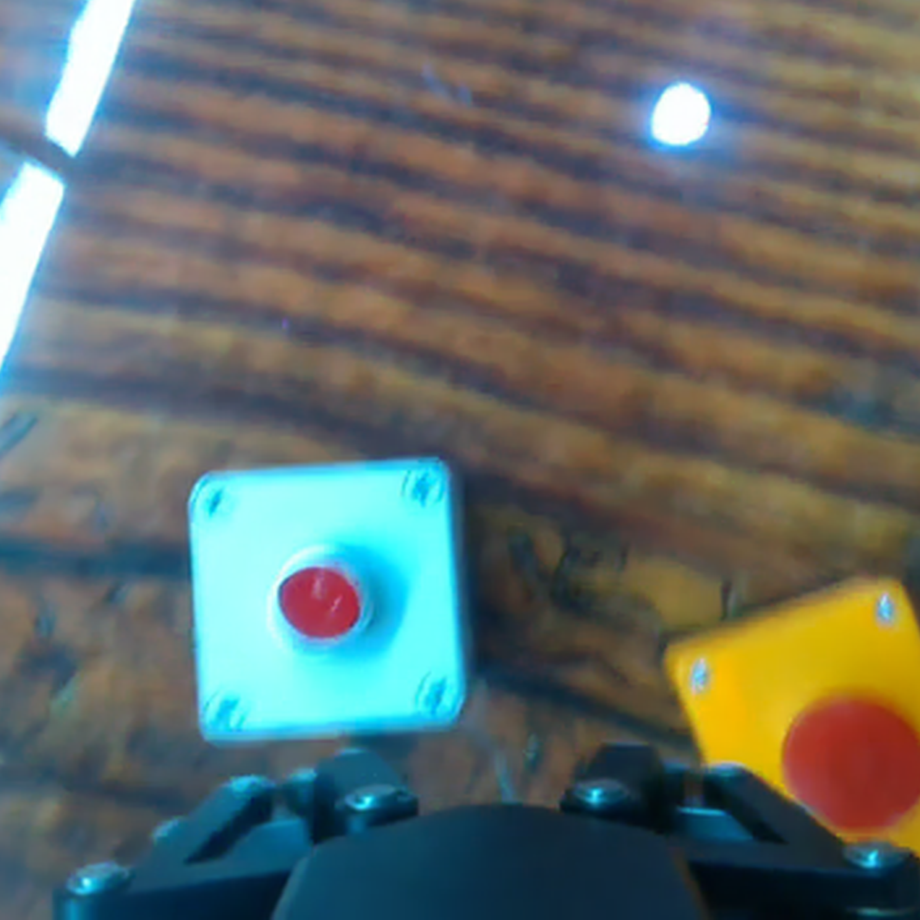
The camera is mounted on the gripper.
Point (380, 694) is 8.4 cm above the table.
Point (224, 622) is 8.5 cm above the table.
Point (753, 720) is 6.4 cm above the table.
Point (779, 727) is 6.4 cm above the table.
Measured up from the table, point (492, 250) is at 0.0 cm.
